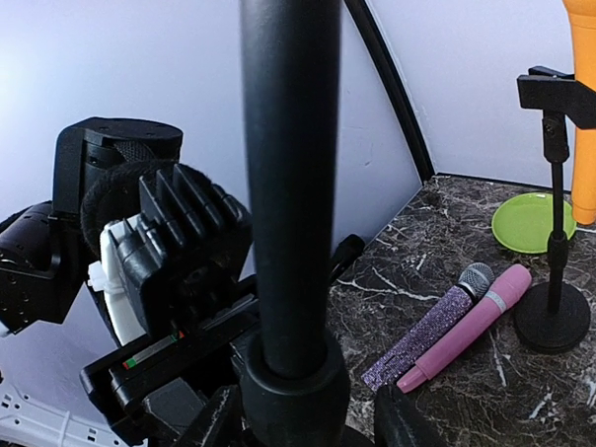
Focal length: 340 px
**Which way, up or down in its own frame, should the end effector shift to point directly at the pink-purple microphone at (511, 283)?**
down

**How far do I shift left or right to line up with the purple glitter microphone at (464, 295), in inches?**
right 8.4 in

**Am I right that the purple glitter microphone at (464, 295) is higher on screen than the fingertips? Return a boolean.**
true

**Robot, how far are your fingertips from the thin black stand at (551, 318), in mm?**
about 398 mm

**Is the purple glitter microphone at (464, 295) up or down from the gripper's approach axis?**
down

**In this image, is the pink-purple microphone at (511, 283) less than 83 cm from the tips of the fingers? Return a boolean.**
true

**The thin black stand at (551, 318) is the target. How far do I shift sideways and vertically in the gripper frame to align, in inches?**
right 12.1 in, then down 6.3 in

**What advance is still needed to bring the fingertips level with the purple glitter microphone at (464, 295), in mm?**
about 278 mm

